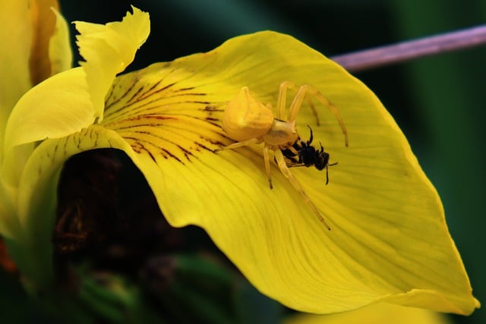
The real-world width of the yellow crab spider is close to 1.3 centimeters.
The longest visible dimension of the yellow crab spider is 1.9 centimeters.
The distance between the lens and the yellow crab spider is 14.8 centimeters.
